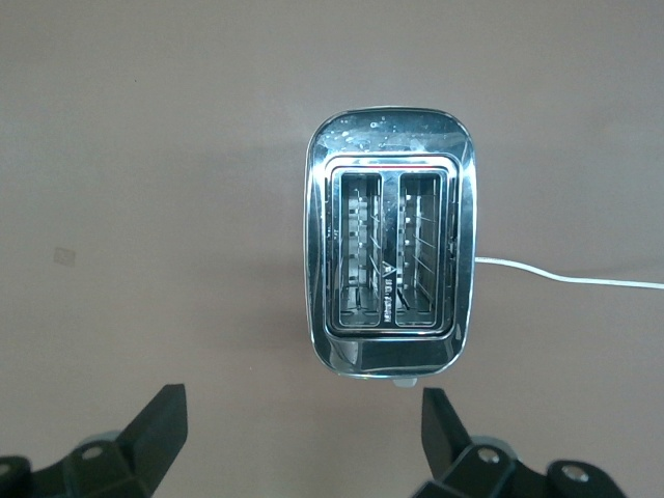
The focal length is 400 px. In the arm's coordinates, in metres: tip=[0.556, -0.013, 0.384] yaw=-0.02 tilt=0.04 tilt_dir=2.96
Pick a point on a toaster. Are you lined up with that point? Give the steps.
Toaster: at (389, 254)
Where the gripper would land: (328, 290)
Gap right in the image ≈ 0.055 m
Gap up in the image ≈ 0.032 m
Image right, in the arm's axes = (cos(yaw), sin(yaw)) = (cos(-0.02), sin(-0.02)) = (1.000, -0.020)
Image up, in the arm's axes = (-sin(yaw), cos(yaw)) = (0.020, 1.000)
Move = gap right × image right + gap up × image up = 0.055 × (1.000, -0.020) + 0.032 × (0.020, 1.000) = (0.056, 0.031) m
Goal = tip + move = (0.556, -0.013) + (0.056, 0.031) = (0.612, 0.018) m
Length of the move = √(0.056² + 0.031²) = 0.064 m
Lined up (within 0.02 m)? 0.064 ≥ 0.02, so no
